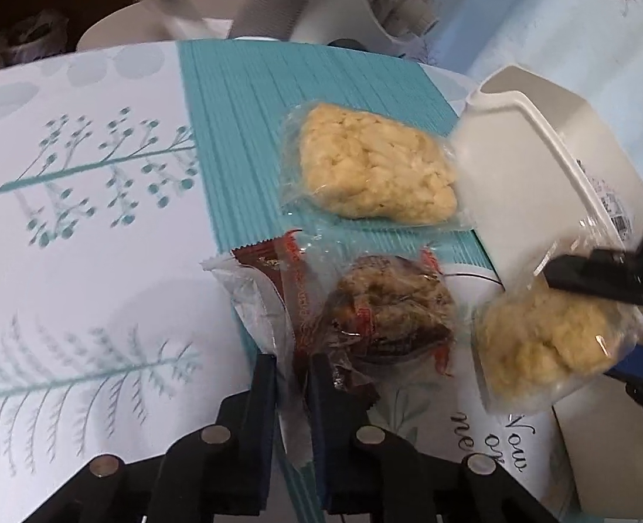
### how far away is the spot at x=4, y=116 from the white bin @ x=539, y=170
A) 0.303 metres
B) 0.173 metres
A

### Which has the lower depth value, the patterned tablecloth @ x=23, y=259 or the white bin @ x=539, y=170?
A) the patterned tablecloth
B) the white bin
A

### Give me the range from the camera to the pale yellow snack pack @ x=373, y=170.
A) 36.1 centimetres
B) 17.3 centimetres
B

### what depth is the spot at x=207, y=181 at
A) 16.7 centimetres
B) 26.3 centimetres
A

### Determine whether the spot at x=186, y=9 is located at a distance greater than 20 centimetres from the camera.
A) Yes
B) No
A

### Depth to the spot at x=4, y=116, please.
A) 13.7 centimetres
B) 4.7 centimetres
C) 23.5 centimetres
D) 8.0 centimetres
A

